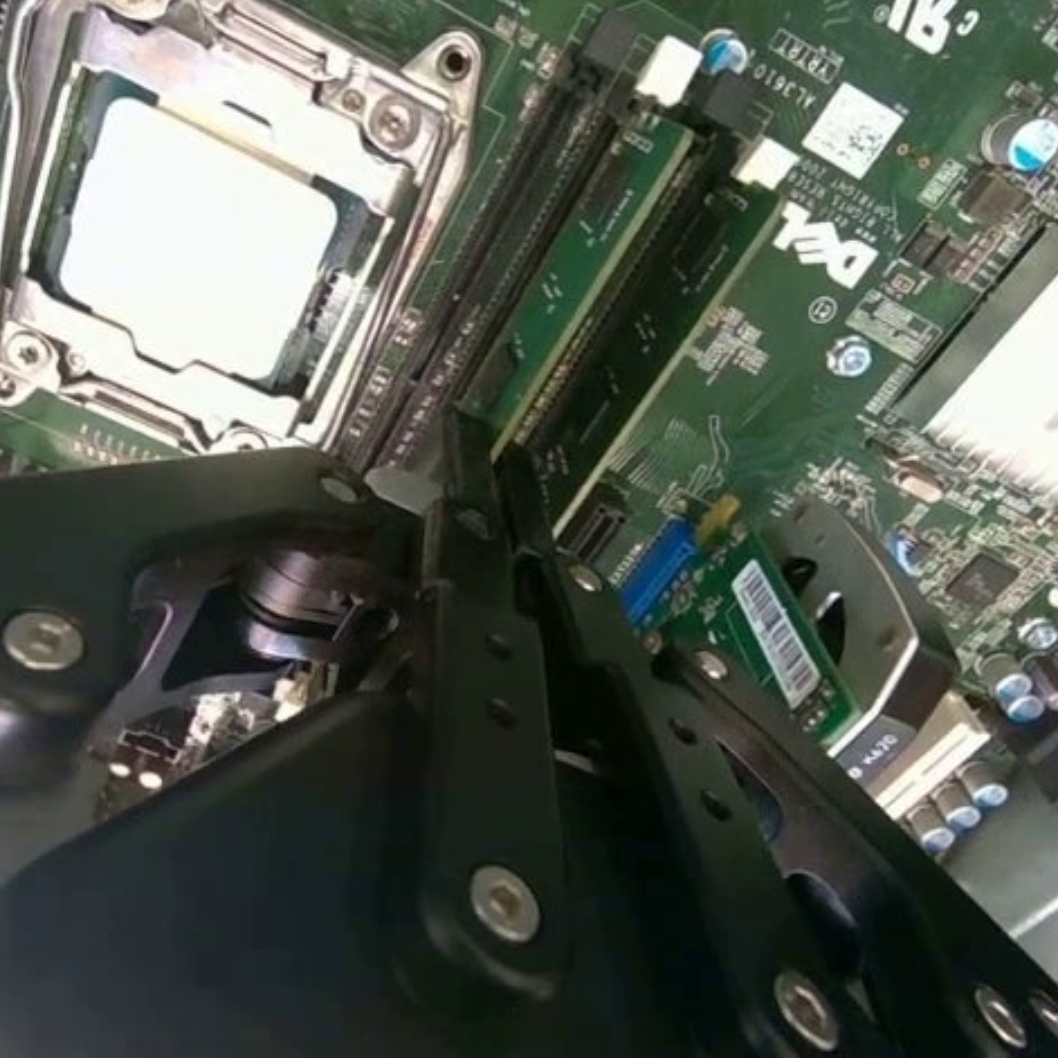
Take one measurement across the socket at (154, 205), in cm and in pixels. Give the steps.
True span ≈ 7.6 cm
Endpoints: (9, 175), (422, 263)
Span in the image = √((422 - 9)² + (263 - 175)²) = 422 px
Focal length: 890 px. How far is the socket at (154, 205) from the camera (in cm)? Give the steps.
Depth = focal length · true span / span in the image = 890 · 7.6 / 422 = 16.0 cm
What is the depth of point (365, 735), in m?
0.085
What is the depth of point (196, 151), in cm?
15.2
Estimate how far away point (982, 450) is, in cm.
16.8
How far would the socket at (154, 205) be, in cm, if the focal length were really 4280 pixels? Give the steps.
Depth = focal length · true span / span in the image = 4280 · 7.6 / 422 = 77.1 cm
